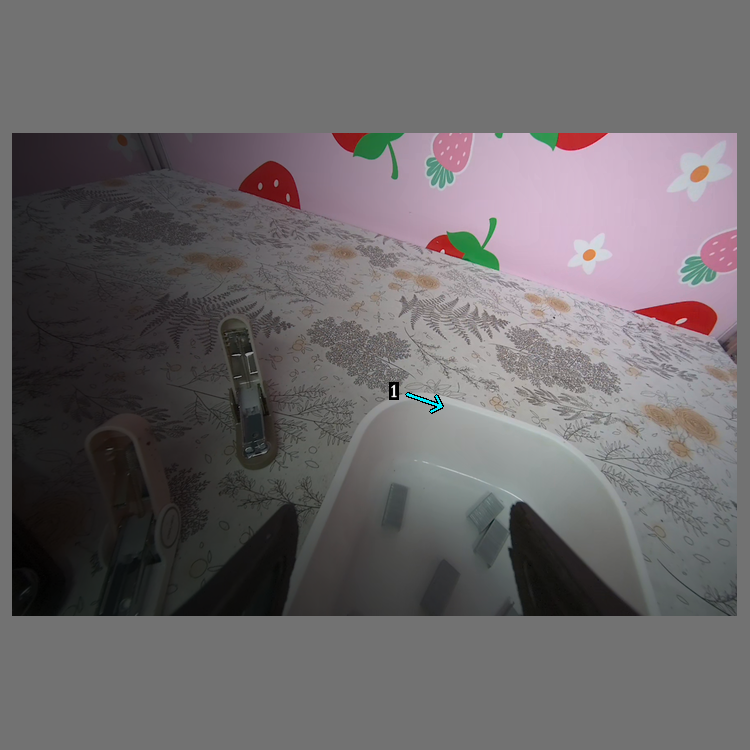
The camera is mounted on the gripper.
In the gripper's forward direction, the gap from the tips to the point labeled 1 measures 9.8 cm.
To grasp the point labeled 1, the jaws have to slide right.
